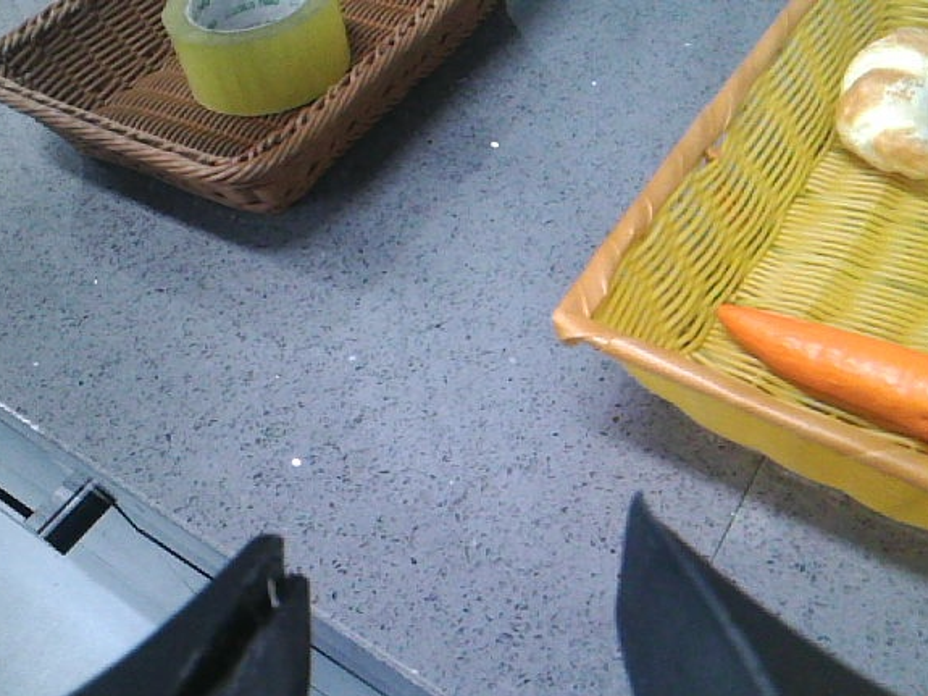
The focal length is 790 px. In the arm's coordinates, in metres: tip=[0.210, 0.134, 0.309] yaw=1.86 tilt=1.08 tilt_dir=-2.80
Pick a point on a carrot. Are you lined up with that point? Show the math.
Carrot: pixel (851, 368)
Going straight down, the gripper lands: below the picture
Gap right in the picture ≈ 0.139 m
Gap up in the picture ≈ 0.149 m
Picture right, in the arm's axes = (cos(yaw), sin(yaw)) = (cos(1.86), sin(1.86)) = (-0.285, 0.958)
Picture up, in the arm's axes = (-sin(yaw), cos(yaw)) = (-0.958, -0.285)
Move = gap right · picture right + gap up · picture up = 0.139 · (-0.285, 0.958) + 0.149 · (-0.958, -0.285) = (-0.182, 0.091) m
New position = tip + move = (0.210, 0.134) + (-0.182, 0.091) = (0.028, 0.225) m
Distance to move = √((-0.182)² + 0.091²) = 0.203 m
Lined up (within 0.02 m)? 0.203 ≥ 0.02, so no
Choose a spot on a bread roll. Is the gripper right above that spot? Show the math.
Bread roll: pixel (899, 100)
Going straight down, the gripper lands: below the picture
Gap right in the picture ≈ 0.209 m
Gap up in the picture ≈ 0.304 m
Picture right, in the arm's axes = (cos(yaw), sin(yaw)) = (cos(1.86), sin(1.86)) = (-0.285, 0.958)
Picture up, in the arm's axes = (-sin(yaw), cos(yaw)) = (-0.958, -0.285)
Move = gap right · picture right + gap up · picture up = 0.209 · (-0.285, 0.958) + 0.304 · (-0.958, -0.285) = (-0.351, 0.114) m
New position = tip + move = (0.210, 0.134) + (-0.351, 0.114) = (-0.141, 0.248) m
Distance to move = √((-0.351)² + 0.114²) = 0.369 m
Lined up (within 0.02 m)? 0.369 ≥ 0.02, so no
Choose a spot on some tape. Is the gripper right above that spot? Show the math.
Tape: pixel (262, 57)
Going straight down, the gripper lands: below the picture
Gap right in the picture ≈ -0.124 m
Gap up in the picture ≈ 0.405 m
Picture right, in the arm's axes = (cos(yaw), sin(yaw)) = (cos(1.86), sin(1.86)) = (-0.285, 0.958)
Picture up, in the arm's axes = (-sin(yaw), cos(yaw)) = (-0.958, -0.285)
Move = gap right · picture right + gap up · picture up = -0.124 · (-0.285, 0.958) + 0.405 · (-0.958, -0.285) = (-0.353, -0.234) m
New position = tip + move = (0.210, 0.134) + (-0.353, -0.234) = (-0.143, -0.100) m
Distance to move = √((-0.353)² + (-0.234)²) = 0.424 m
Lined up (within 0.02 m)? 0.424 ≥ 0.02, so no
